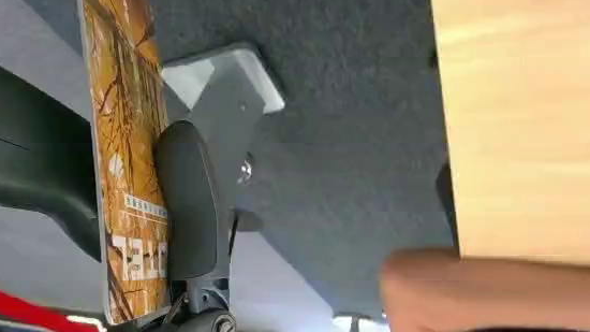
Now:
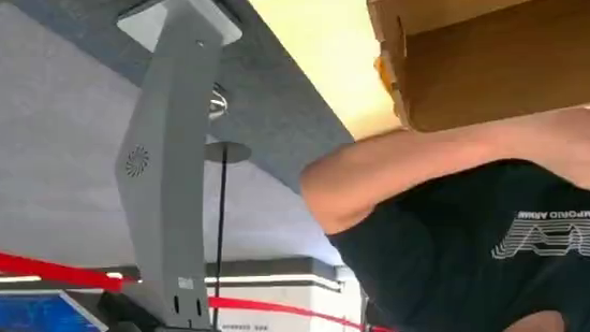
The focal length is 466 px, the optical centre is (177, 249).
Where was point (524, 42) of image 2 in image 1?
out of view
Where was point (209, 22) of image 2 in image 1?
[255, 87]
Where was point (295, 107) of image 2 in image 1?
[319, 188]
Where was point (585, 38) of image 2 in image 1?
out of view
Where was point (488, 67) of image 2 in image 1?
out of view
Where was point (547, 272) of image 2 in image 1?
out of view
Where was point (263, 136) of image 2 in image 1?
[279, 211]
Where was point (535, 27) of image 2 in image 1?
out of view
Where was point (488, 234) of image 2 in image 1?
out of view
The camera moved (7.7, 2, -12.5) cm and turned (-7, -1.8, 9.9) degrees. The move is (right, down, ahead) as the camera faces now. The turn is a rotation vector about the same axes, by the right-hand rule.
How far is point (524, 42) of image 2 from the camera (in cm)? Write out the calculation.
In image 1: out of view, so can't triangulate
Depth by eye ≈ 24.3 cm
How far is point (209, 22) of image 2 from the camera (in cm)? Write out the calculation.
In image 1: (255, 87)
Lens distortion: small
Without the rotation = (255, 87) rotated by (7, 1.8, -9.9) degrees = (239, 6)
Disparity in x = 239 - 209 = 30 px
Pixels from centre = 239 - 177 = 62 px
Depth = (focal length × move right - pixels from centre × move ahead) / disparity = (466 × 7.7 - 62 × (-12.5)) / 30 = (3588.2 - (-775)) / 30 = 4363.2 / 30 = 145.4 cm
